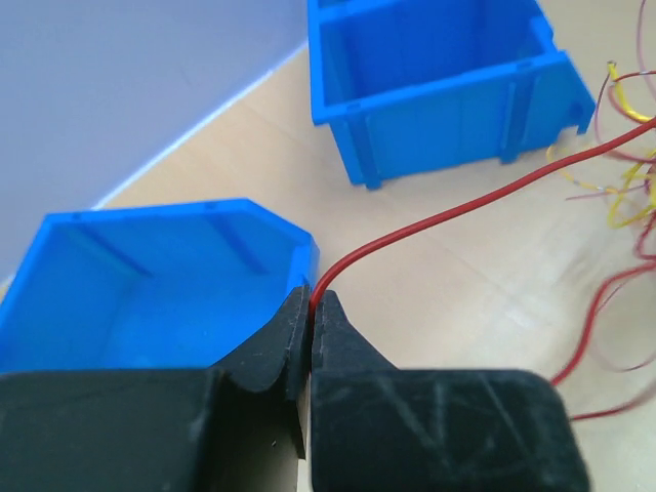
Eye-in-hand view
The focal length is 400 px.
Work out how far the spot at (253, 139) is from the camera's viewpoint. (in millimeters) It's roughly 510 mm from the lens.
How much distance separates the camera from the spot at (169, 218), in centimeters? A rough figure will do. Close to 33 cm.
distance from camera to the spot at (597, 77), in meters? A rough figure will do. About 0.42 m from the camera.
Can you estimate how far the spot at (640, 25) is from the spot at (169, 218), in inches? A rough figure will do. That's roughly 21 in.
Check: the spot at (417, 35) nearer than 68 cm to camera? yes
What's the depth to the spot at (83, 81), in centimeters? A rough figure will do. Its depth is about 44 cm.
